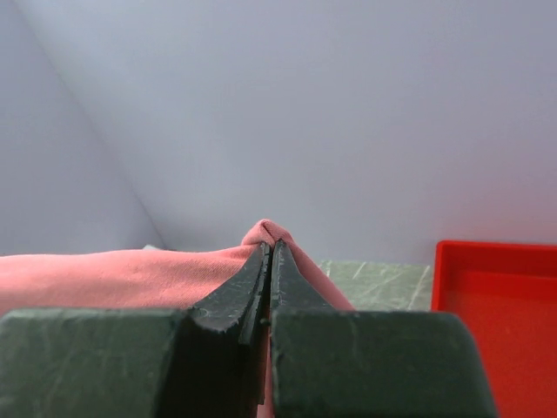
[INFO] distance from camera to the tray located at [496, 321] (millimetres): 638
[INFO] the surface at [296, 48] range from camera (millimetres): 599
[INFO] the tray located at [496, 321] to the surface at [218, 90] straight line (millimetres): 711
[INFO] the surface at [218, 90] rearward offset from the surface at [418, 55] (millimetres): 172
[INFO] Euclidean distance the surface at [462, 206] to the surface at [283, 70] (millimetres): 439
[INFO] the surface at [433, 59] distance from lens (millimetres): 534
[INFO] the surface at [28, 74] vs the surface at [283, 70] closest: surface at [283, 70]
